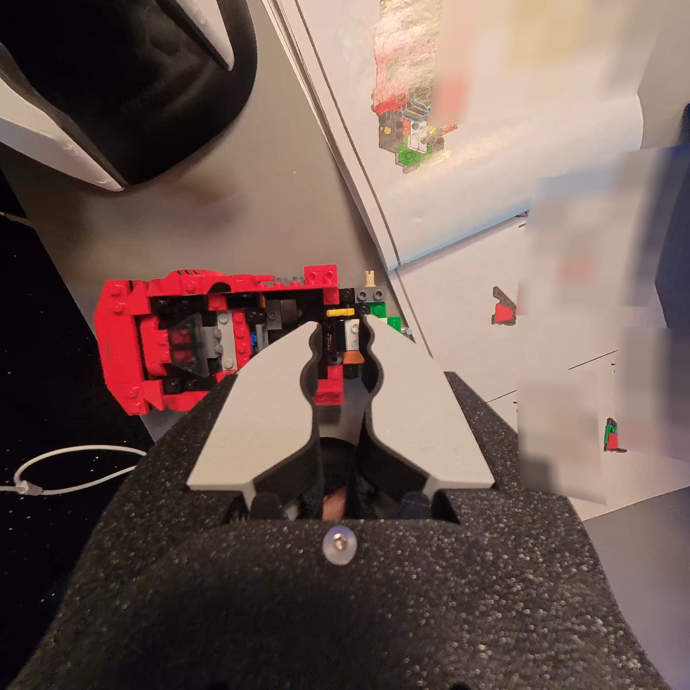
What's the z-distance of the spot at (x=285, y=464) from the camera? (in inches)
2.6 inches.
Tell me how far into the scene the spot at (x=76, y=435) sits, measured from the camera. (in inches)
6.9 inches.
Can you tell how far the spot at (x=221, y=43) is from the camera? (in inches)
4.0 inches.
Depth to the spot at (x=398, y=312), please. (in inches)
6.4 inches.
